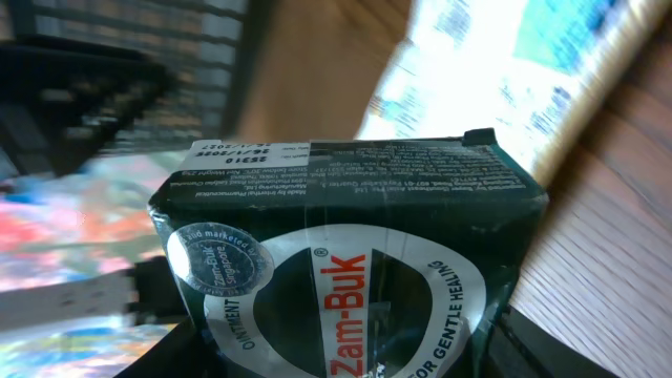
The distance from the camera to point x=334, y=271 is 0.063 metres.
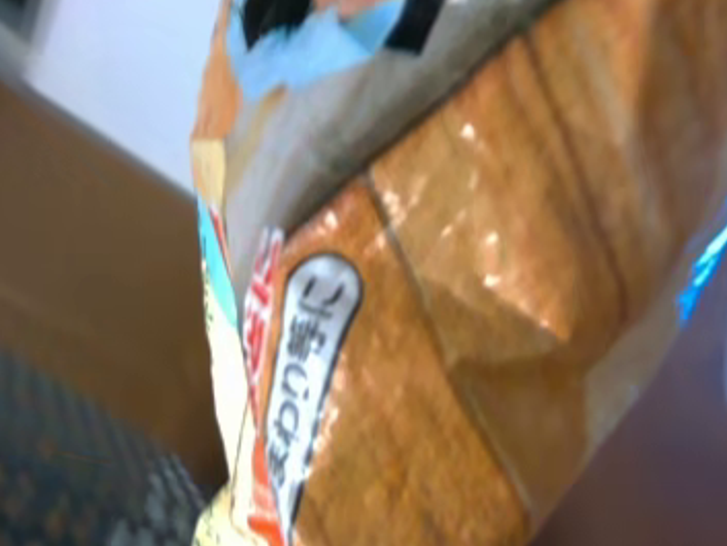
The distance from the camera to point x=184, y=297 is 0.903 metres.
